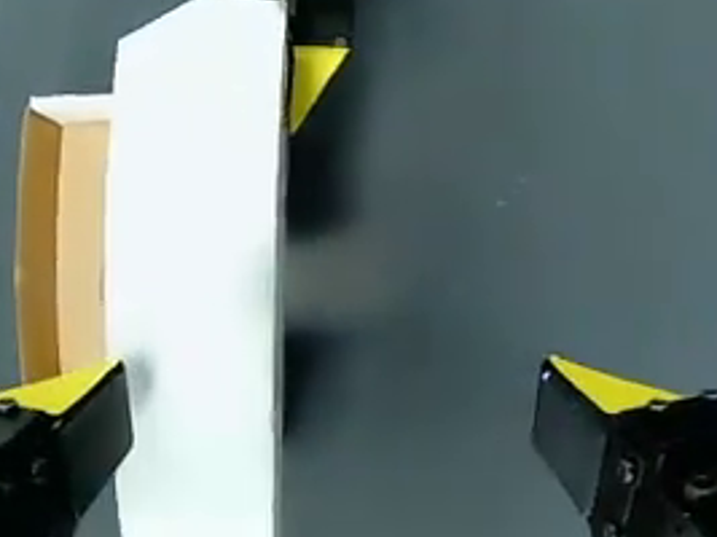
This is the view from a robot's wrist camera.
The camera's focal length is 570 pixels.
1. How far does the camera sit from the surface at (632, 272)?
Roughly 31.1 cm.
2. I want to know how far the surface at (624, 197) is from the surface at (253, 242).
Around 25.8 cm, point to point.
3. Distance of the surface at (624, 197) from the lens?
Approximately 30.7 cm.
